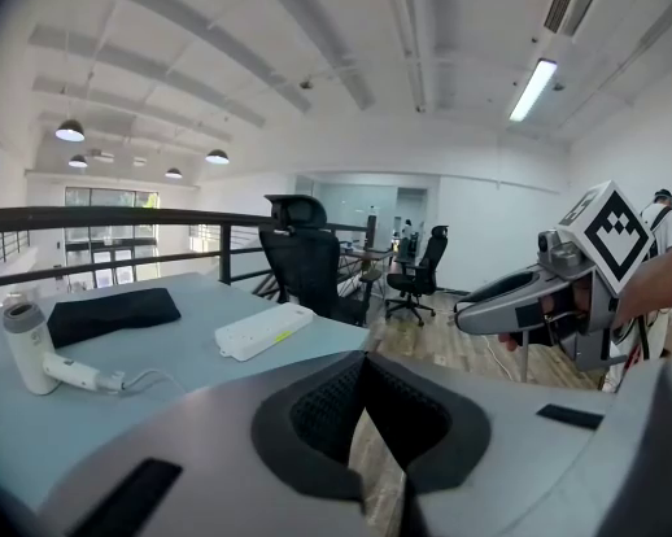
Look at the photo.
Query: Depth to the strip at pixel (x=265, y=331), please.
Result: Around 1.3 feet.
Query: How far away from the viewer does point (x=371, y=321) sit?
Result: Around 7.0 feet.
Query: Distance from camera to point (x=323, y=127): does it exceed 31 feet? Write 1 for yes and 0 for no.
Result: 0
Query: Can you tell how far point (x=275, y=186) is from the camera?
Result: Around 15.0 feet.
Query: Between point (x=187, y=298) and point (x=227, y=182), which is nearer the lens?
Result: Point (x=187, y=298).
